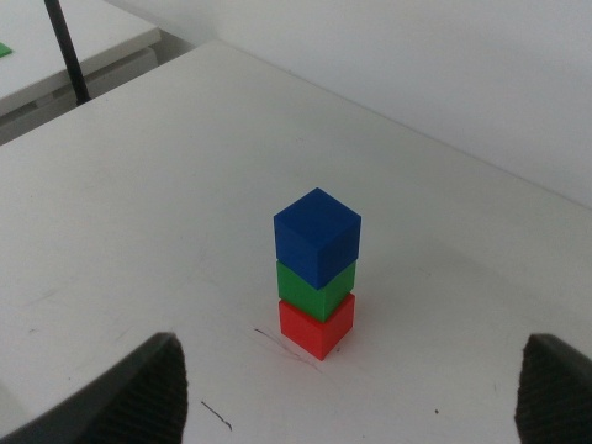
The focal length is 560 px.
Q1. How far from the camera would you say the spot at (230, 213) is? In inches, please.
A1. 25.8

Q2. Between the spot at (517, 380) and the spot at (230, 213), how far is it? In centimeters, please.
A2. 35.3

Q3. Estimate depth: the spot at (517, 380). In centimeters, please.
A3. 49.5

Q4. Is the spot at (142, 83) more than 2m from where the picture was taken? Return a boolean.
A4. false

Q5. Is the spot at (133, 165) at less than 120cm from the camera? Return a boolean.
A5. true

